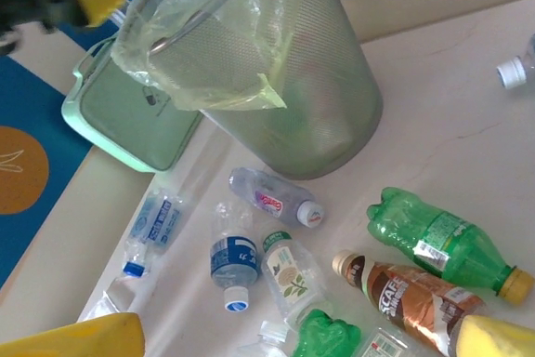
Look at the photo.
When the green bottle @ (447, 245) is dragged toward the photo's centre, which side of it trails, right or left? -> right
Hit the brown bottle @ (418, 301) from its right side, as seen in the image: would it move toward the picture's middle? -> yes
Which half, top or bottom, does the green bottle @ (447, 245) occupy after the frame is given a three-quarter turn anticlockwise? -> bottom
